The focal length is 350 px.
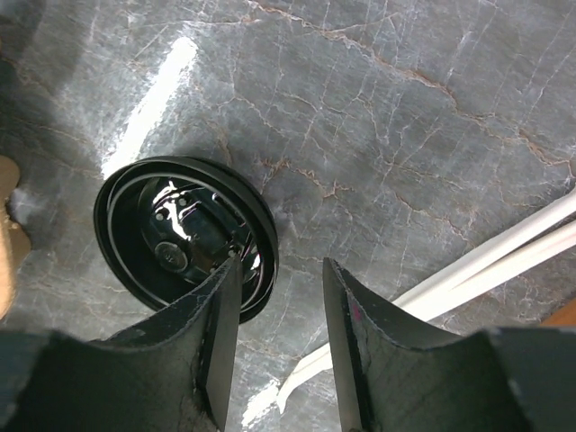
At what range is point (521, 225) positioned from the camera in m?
0.184

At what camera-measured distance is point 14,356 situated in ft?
0.109

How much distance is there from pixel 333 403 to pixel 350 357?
0.602ft

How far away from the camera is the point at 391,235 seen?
193 mm

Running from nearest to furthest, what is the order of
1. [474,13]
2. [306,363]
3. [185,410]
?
1. [185,410]
2. [474,13]
3. [306,363]

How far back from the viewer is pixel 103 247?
0.559ft

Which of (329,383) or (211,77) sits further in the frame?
(329,383)

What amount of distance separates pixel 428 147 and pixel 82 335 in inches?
9.51

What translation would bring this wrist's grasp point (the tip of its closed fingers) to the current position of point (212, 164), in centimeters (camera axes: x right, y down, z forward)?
(-3.3, -4.5, 1.6)

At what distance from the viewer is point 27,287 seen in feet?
0.720

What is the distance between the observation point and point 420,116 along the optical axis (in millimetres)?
170

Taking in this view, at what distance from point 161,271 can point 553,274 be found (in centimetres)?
21.8

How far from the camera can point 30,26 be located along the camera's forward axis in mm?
165

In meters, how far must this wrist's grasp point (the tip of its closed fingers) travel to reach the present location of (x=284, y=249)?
0.051

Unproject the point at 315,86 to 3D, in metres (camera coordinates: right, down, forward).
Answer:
(0.014, -0.062, 0.167)

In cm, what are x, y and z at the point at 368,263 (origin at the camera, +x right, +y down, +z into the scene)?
(4.6, 2.6, 20.0)

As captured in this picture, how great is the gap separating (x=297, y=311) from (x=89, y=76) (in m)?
0.169

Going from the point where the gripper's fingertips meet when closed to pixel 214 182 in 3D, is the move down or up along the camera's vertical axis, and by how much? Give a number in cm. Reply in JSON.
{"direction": "up", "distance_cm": 3.6}

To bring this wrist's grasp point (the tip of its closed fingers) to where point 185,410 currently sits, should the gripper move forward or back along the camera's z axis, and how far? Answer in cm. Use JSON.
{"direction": "back", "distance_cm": 8.2}

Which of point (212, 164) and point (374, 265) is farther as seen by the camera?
point (374, 265)

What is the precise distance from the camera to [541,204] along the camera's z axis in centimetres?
18.2

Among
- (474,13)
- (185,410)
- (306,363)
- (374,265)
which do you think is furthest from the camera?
(306,363)

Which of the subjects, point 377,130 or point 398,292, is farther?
point 398,292

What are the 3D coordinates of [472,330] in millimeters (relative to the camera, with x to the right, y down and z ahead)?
(113, 69, 212)

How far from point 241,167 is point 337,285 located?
9.7 centimetres

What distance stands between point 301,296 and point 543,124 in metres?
0.153

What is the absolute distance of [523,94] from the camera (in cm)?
16.3
